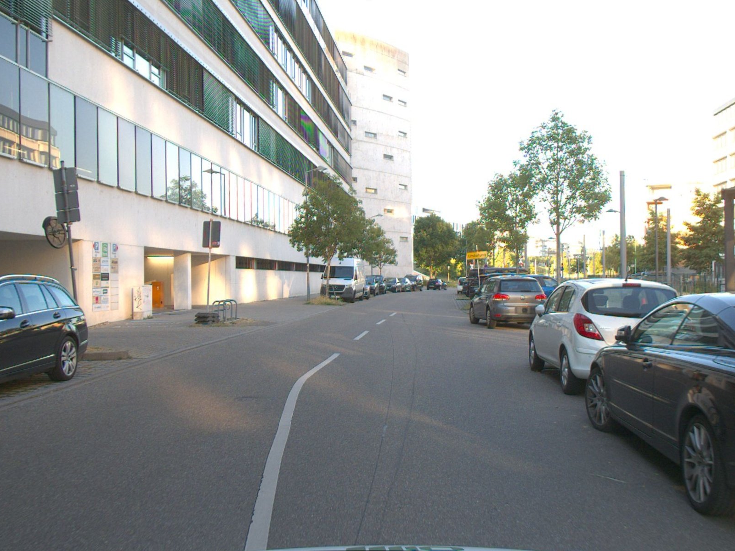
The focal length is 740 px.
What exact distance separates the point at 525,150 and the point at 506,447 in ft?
70.5

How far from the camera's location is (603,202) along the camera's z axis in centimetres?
2599

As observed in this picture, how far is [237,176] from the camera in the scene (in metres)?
36.9

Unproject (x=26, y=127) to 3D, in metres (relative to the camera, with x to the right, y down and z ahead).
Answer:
(-8.40, -3.47, 18.23)

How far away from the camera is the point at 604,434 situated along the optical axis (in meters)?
7.45

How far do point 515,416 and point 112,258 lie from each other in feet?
58.5

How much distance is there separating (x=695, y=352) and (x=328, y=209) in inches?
1356

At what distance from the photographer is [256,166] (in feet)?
134

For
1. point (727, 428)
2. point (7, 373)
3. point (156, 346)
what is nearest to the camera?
point (727, 428)

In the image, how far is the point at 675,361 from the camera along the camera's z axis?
18.3 ft

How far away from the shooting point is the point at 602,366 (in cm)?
776

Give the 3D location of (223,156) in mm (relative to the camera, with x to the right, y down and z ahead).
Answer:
(-6744, -5289, 34599)

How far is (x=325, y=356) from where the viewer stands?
1429 centimetres

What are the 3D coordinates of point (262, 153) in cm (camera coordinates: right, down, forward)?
(-598, -667, 4243)

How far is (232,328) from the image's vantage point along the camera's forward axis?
21.0m

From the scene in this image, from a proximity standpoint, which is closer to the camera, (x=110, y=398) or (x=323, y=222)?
(x=110, y=398)

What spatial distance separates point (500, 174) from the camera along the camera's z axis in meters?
38.5

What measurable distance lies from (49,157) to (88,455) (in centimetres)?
1532

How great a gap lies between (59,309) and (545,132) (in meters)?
20.5

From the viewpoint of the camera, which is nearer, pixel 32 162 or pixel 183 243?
pixel 32 162

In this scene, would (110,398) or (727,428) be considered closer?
(727,428)

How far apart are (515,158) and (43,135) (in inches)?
655

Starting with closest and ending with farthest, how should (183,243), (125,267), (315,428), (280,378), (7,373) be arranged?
1. (315,428)
2. (7,373)
3. (280,378)
4. (125,267)
5. (183,243)
